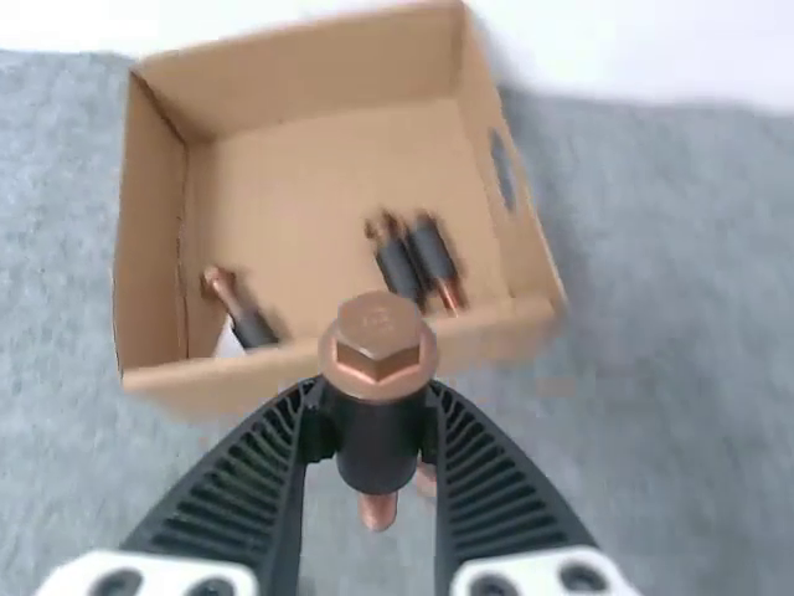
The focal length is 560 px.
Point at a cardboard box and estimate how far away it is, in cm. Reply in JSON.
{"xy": [271, 139], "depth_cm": 36.9}
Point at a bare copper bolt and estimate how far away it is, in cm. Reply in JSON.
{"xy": [376, 508], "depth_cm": 13.7}
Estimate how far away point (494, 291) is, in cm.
31.5
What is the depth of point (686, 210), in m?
0.331
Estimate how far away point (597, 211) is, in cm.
33.5
